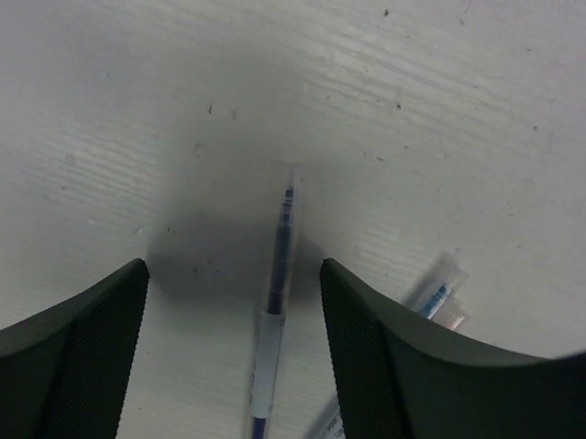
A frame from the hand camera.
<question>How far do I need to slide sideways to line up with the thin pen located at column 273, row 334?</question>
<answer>Right: 1.6 centimetres.</answer>
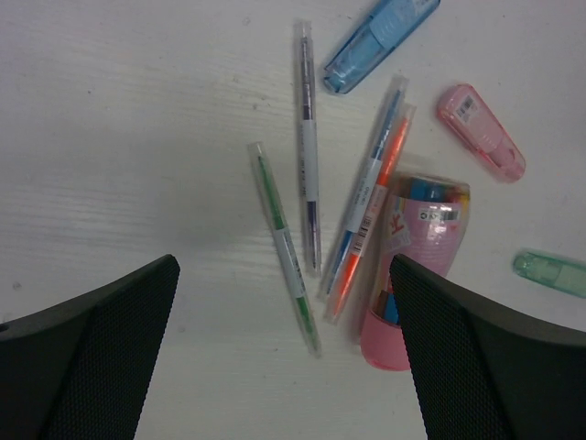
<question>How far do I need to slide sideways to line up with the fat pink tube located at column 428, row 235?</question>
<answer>Right: 8.4 centimetres.</answer>
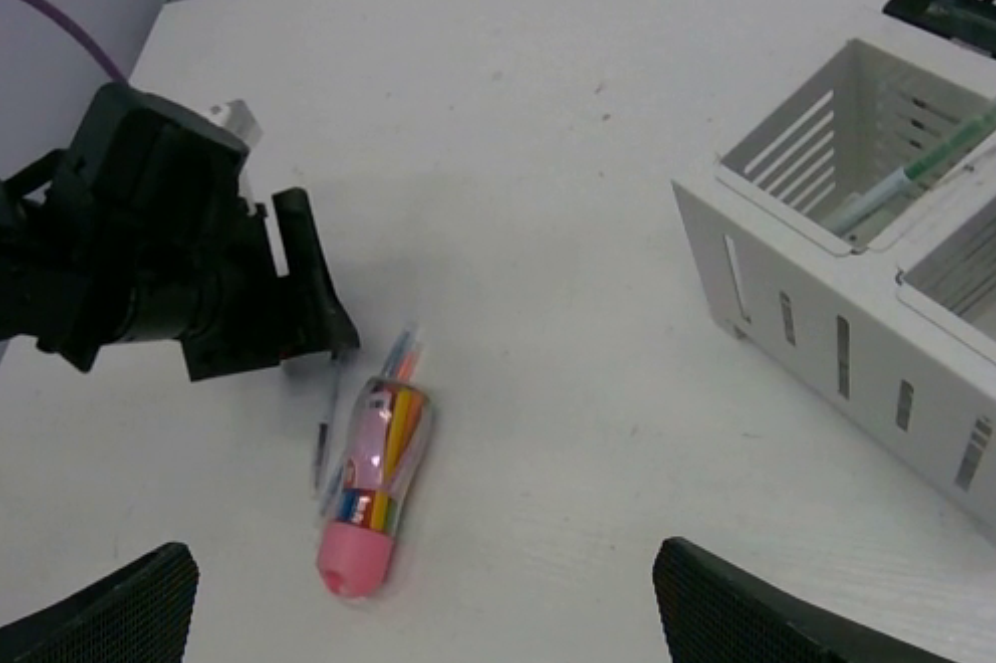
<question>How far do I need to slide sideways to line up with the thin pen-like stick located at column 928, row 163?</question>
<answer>Right: 19.8 centimetres.</answer>
